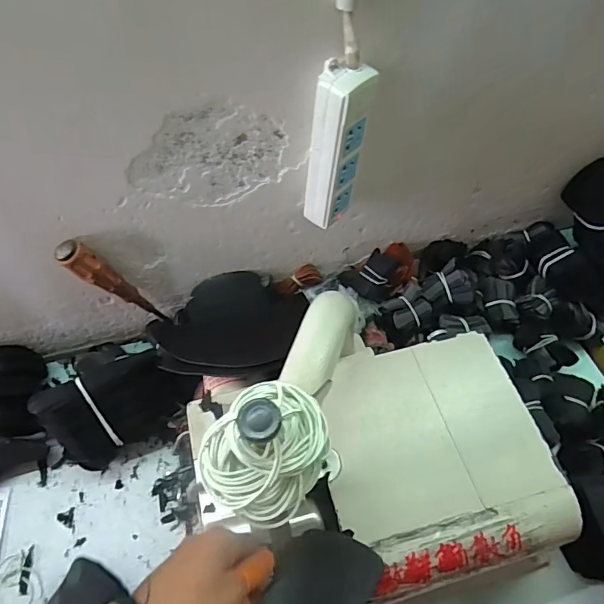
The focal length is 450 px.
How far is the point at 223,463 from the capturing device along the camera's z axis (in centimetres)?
25.1

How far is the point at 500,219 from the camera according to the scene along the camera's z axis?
708mm

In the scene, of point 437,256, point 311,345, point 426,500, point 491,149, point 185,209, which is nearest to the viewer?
point 311,345

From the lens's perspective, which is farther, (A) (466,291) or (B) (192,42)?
(A) (466,291)

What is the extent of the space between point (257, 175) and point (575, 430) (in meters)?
0.501

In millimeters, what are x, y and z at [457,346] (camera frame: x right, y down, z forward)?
(175, 50, 509)

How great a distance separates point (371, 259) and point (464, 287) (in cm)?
14.1

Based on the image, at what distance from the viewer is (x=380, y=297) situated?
0.674 m

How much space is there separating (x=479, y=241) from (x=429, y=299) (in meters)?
0.159

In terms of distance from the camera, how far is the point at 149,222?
0.503 metres

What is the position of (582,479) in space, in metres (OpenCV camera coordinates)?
(0.309, 0.195, 0.500)

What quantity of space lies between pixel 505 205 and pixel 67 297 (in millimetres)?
626

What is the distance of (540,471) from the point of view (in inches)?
17.05

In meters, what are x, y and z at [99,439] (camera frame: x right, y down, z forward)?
(-0.241, 0.164, 0.540)

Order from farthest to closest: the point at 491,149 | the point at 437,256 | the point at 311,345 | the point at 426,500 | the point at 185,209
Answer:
the point at 437,256 > the point at 491,149 > the point at 185,209 > the point at 426,500 > the point at 311,345

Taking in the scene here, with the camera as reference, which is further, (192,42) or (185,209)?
(185,209)

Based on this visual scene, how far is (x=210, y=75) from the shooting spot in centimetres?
39.6

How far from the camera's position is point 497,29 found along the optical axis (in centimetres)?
54.5

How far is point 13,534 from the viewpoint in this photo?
0.524m

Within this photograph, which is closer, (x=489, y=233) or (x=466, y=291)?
(x=466, y=291)

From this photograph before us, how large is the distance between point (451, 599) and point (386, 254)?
43.0cm

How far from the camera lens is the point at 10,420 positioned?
0.538m

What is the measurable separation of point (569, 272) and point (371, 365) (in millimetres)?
373
